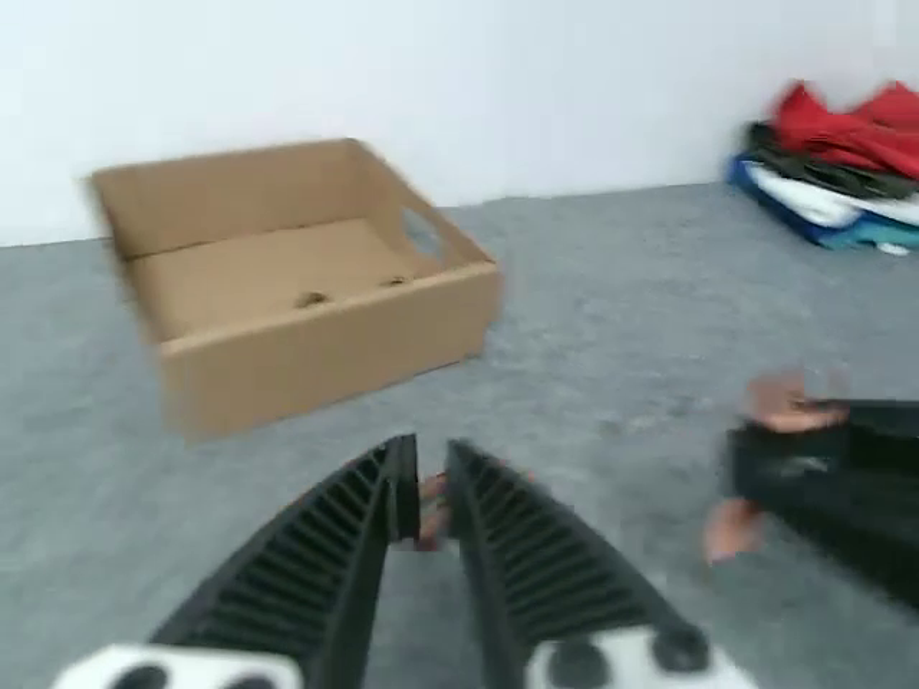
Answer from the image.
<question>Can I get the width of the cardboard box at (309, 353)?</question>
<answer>20.1 cm</answer>
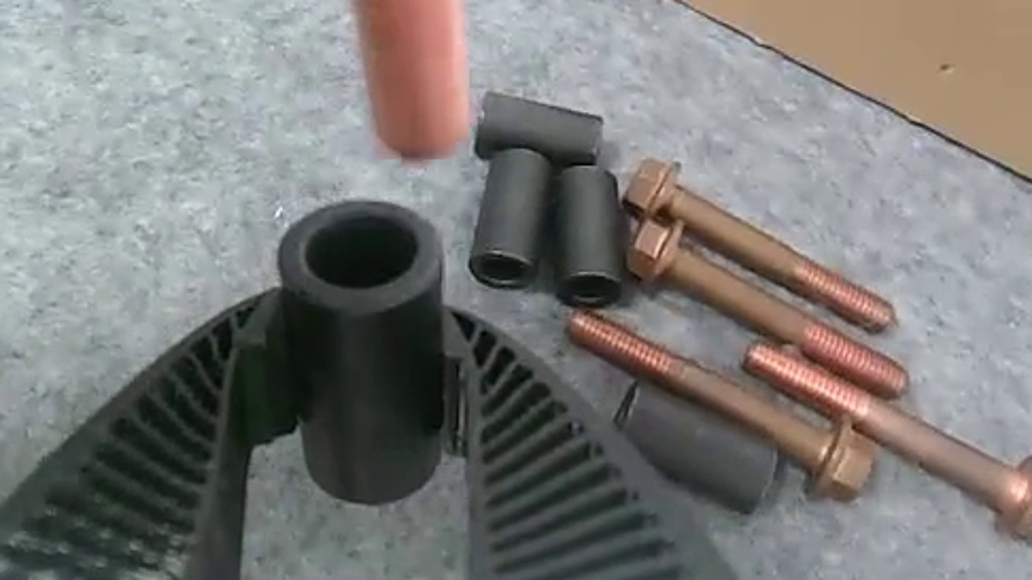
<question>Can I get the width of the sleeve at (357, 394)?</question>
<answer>1.8 cm</answer>
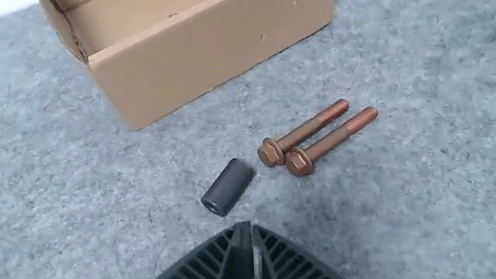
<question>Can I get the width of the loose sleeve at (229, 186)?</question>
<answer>1.7 cm</answer>
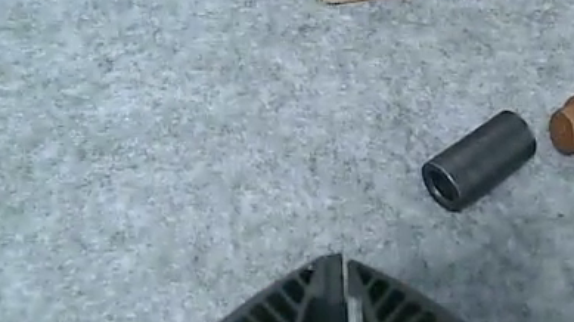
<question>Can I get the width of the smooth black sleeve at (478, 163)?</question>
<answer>1.8 cm</answer>
